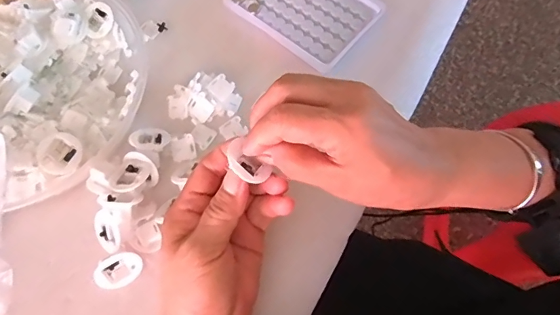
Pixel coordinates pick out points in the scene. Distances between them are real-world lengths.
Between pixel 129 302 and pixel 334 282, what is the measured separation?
0.742ft

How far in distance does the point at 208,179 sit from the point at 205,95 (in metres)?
0.101

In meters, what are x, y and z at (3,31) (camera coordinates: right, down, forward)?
(-0.250, -0.114, 0.368)

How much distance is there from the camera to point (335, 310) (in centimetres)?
45.0

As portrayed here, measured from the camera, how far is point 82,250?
1.085 feet

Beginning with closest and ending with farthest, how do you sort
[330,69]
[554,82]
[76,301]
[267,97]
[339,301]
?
1. [267,97]
2. [76,301]
3. [330,69]
4. [339,301]
5. [554,82]

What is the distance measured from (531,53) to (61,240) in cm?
136.6

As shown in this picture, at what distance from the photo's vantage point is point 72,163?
12.85 inches

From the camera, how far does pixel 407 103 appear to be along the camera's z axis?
1.243 ft

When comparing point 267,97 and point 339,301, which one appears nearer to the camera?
point 267,97

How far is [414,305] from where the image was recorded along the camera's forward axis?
1.463 ft

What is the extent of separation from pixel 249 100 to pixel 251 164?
11.9 centimetres

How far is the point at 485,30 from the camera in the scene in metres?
1.276

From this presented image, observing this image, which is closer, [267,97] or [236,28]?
[267,97]

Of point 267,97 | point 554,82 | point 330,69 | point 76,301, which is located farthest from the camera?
point 554,82

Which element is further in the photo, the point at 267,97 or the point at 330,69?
the point at 330,69

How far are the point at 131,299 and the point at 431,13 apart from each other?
0.371 meters

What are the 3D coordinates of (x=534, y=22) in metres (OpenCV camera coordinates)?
(0.779, -0.417, 1.290)

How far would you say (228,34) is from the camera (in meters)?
0.397

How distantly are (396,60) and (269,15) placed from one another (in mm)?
128

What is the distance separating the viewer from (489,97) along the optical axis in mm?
1202

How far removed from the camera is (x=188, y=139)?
1.166 feet

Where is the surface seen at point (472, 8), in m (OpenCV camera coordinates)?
(0.601, -0.467, 1.307)
